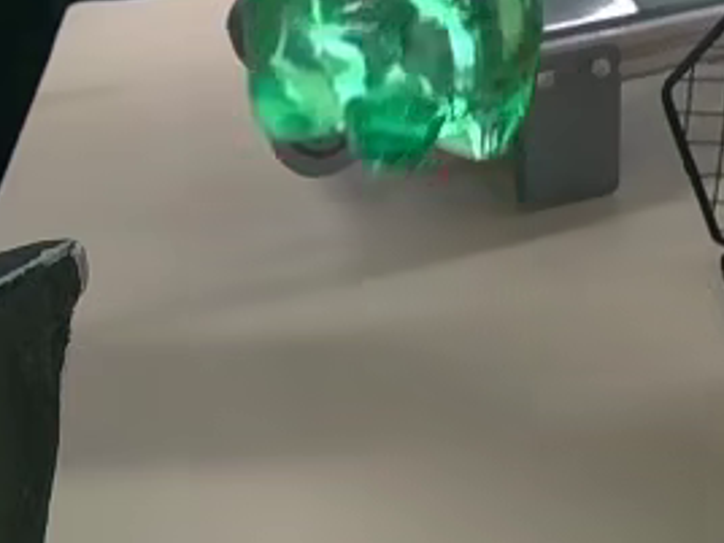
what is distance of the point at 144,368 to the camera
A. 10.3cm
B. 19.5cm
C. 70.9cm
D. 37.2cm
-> D
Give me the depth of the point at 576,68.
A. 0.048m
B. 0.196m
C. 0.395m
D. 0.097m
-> C
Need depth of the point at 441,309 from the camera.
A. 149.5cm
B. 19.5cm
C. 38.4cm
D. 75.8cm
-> C
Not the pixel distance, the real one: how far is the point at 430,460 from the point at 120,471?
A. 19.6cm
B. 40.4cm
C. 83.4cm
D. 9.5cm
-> D
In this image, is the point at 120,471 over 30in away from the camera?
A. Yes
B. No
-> B
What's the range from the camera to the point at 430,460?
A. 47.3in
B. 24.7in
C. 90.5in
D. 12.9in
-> D
